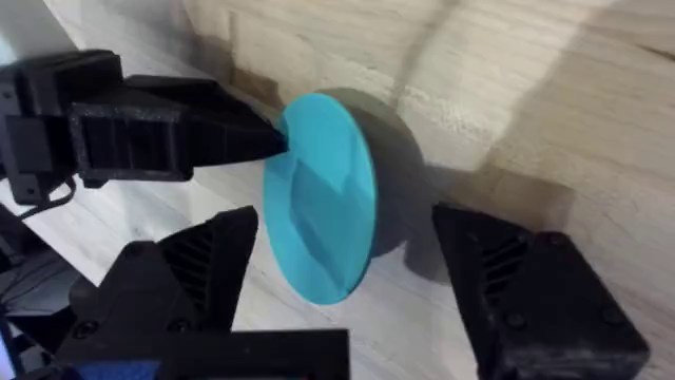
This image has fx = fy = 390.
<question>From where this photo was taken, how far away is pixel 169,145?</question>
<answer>Its depth is about 0.187 m.</answer>
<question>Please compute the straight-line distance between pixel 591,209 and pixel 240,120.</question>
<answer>That's roughly 0.179 m.</answer>
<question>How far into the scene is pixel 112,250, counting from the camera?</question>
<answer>Close to 0.447 m.</answer>
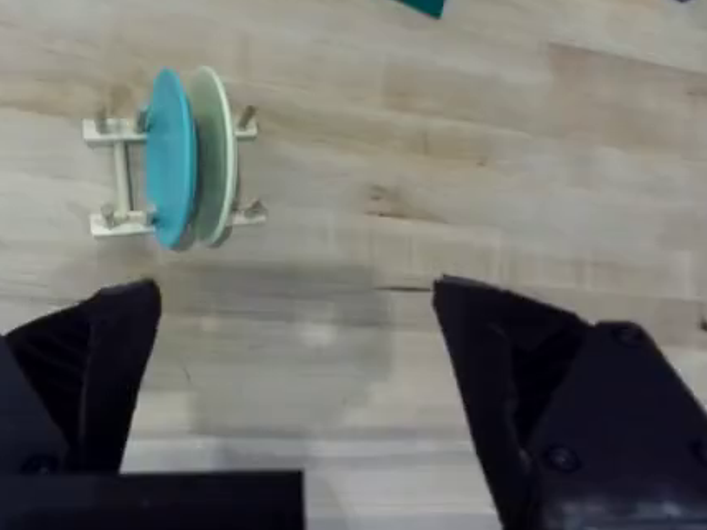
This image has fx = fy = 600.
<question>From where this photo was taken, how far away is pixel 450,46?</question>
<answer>Its depth is about 0.534 m.</answer>
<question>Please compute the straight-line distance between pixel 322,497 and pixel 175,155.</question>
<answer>That's roughly 0.282 m.</answer>
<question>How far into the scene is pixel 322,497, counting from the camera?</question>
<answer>Close to 0.466 m.</answer>
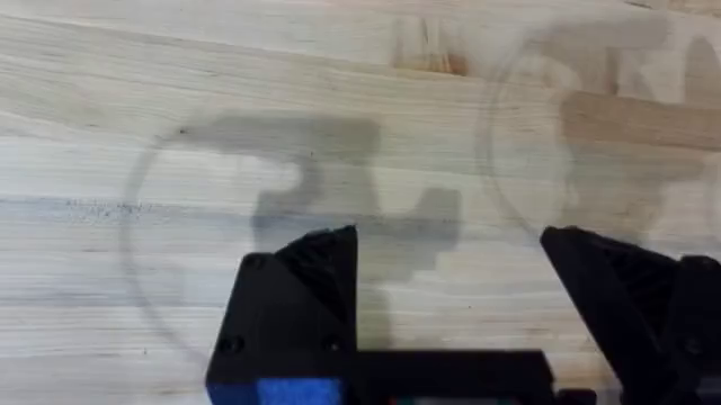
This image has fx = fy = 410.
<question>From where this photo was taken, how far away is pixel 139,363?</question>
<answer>Its depth is about 0.364 m.</answer>
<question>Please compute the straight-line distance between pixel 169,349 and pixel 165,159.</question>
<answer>That's roughly 0.169 m.</answer>
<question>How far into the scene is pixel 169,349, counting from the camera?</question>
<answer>Close to 0.367 m.</answer>
